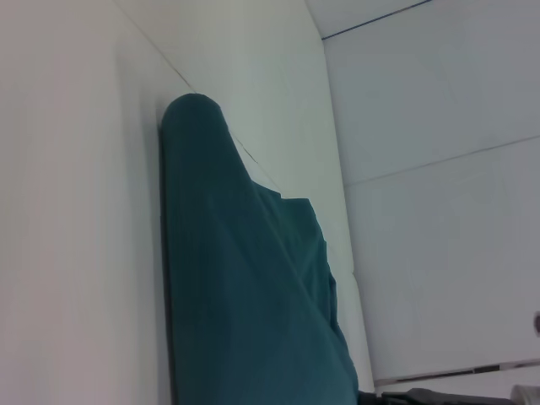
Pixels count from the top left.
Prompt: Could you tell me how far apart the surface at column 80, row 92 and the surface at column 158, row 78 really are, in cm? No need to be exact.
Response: Close to 11 cm.

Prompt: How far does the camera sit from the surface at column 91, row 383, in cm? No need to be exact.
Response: The surface at column 91, row 383 sits about 26 cm away.

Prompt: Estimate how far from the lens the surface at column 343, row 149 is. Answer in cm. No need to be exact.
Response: Its depth is about 106 cm.

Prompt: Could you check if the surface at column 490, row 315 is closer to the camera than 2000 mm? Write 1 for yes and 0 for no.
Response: 1

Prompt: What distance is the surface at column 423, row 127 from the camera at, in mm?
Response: I'd estimate 996 mm.

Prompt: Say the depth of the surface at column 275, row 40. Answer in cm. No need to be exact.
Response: That's 78 cm.

